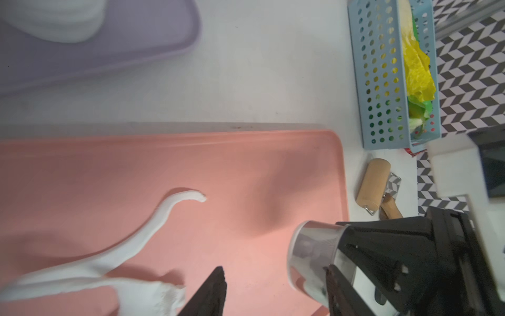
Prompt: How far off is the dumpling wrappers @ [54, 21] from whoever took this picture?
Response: The depth of the dumpling wrappers @ [54, 21] is 11.6 cm.

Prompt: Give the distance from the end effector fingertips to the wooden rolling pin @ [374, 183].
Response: The wooden rolling pin @ [374, 183] sits 32.7 cm from the gripper's fingertips.

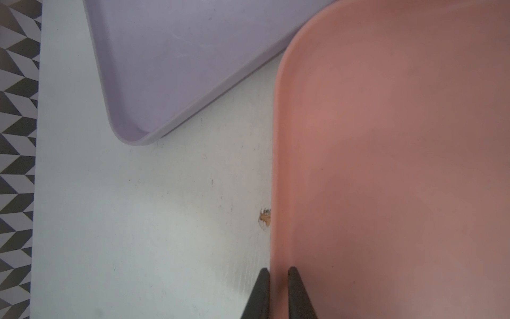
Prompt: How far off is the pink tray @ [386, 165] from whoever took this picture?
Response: The depth of the pink tray @ [386, 165] is 8.7 cm.

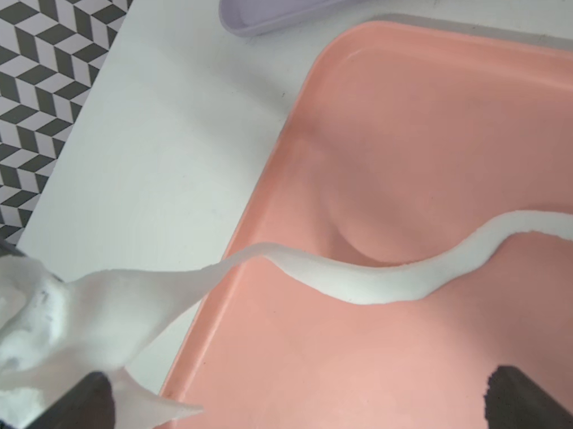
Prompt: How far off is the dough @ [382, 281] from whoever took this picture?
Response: The depth of the dough @ [382, 281] is 16.5 cm.

